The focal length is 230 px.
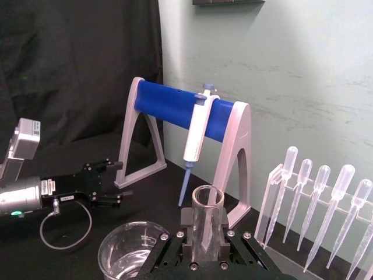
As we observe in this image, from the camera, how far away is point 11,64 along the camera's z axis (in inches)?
24.89

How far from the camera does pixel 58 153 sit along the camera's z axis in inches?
29.72

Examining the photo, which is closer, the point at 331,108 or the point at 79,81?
the point at 331,108

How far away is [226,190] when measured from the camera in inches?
40.79

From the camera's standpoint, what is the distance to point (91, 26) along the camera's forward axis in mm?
725

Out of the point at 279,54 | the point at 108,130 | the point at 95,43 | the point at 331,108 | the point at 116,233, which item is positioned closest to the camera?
the point at 116,233

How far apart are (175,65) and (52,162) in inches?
24.82

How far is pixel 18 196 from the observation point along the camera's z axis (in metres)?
0.361

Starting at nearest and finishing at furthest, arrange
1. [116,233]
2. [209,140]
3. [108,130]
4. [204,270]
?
[204,270], [116,233], [108,130], [209,140]

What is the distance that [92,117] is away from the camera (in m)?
0.834

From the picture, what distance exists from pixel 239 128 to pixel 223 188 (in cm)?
10.8

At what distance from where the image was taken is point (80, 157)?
0.741m

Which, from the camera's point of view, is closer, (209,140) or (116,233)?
(116,233)

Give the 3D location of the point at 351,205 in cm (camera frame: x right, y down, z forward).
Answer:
(21.6, 8.5, 29.6)

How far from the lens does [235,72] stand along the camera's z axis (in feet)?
2.689

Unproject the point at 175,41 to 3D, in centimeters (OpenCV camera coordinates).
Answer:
(-4.6, -42.4, 97.6)

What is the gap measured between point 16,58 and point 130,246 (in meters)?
0.620

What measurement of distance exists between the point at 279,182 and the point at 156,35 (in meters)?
0.748

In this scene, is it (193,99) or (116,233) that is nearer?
(116,233)

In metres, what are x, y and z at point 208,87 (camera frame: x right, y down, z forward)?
(0.037, -0.088, 0.384)

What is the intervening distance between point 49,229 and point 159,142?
334 mm

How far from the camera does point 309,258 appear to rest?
0.361 meters

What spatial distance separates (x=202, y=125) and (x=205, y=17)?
612mm
